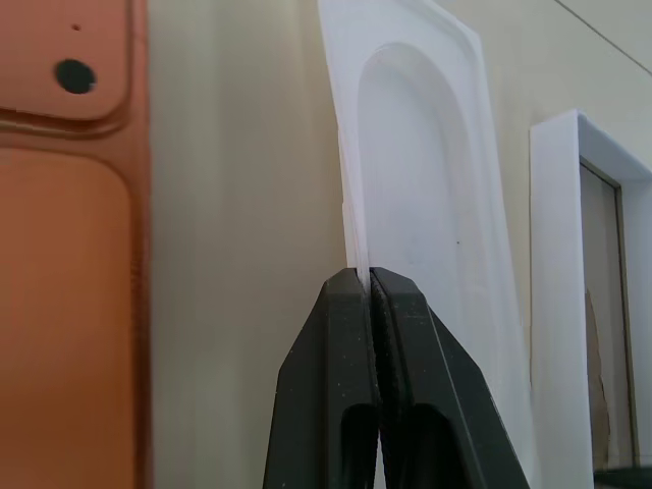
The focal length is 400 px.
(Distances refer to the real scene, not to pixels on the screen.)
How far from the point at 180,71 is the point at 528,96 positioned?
0.175 metres

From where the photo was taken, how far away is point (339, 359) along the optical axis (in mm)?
62

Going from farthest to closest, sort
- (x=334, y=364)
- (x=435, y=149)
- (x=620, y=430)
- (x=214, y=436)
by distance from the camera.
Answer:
(x=620, y=430) → (x=435, y=149) → (x=214, y=436) → (x=334, y=364)

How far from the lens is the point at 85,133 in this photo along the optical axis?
79 mm

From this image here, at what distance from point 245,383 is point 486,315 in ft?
0.298

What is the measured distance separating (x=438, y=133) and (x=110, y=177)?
108 millimetres

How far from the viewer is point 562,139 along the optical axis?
179 millimetres

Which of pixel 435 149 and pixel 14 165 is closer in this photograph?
pixel 14 165

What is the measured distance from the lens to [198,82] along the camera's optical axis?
10.8 centimetres

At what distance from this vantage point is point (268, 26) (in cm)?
12.2

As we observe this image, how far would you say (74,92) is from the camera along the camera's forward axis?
78 millimetres

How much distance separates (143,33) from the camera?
8.8 centimetres

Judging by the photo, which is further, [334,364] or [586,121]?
[586,121]

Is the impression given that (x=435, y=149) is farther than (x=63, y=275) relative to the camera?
Yes

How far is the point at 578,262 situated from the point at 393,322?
13.1 centimetres

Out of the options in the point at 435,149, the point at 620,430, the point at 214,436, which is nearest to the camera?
the point at 214,436

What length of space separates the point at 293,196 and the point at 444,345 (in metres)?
0.066

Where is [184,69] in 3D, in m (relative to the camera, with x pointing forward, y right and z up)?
(0.106, -0.038, 0.047)

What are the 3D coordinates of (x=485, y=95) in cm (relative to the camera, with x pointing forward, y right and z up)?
(16.0, 6.4, 6.1)

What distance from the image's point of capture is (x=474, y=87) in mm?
154

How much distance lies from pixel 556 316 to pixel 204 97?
0.158 meters

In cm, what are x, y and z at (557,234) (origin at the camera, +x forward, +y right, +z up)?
(17.3, 10.1, 0.5)

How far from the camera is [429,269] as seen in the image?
133 mm
